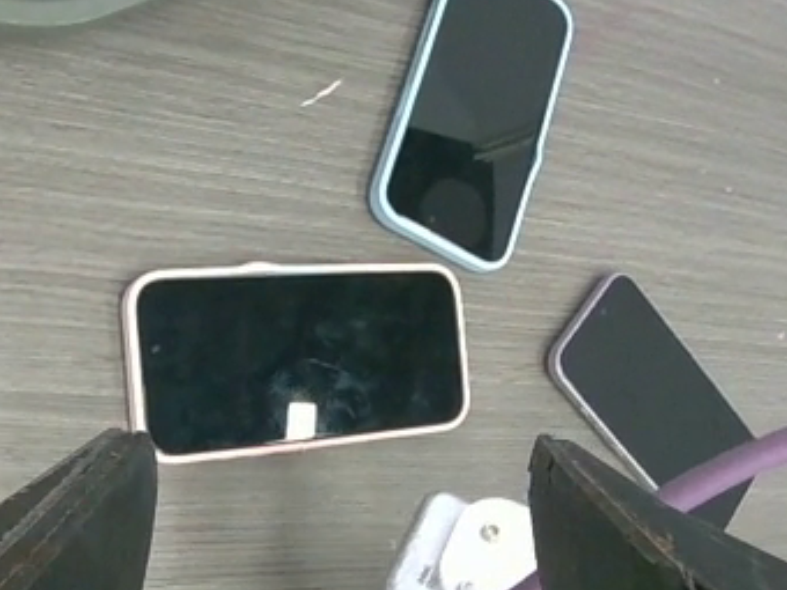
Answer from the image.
If a scanner bar swept this photo starting at its right side, which would it pass over later, the pink phone at column 295, row 359 or the blue phone at column 473, row 107? Answer in JSON.
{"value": "the pink phone"}
For someone opposite the camera, to bring the pink phone at column 295, row 359 closer to the dark phone at column 649, row 389, should I say move it to your left or right? Answer in JSON.
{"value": "left"}
If the photo were rotated 180 degrees, which side of the blue phone at column 473, row 107 would the dark phone at column 649, row 389 be on, left or right? Answer in JSON.
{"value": "left"}
If you rotated this photo by 180 degrees, would the dark phone at column 649, row 389 be the lower of the two, compared with the blue phone at column 473, row 107? Answer in JSON.
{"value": "no"}
In pixel coordinates with the origin at the top-left and y increasing downward, which has the larger y value: the blue phone at column 473, row 107 or the pink phone at column 295, row 359? Answer in JSON.
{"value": "the pink phone"}
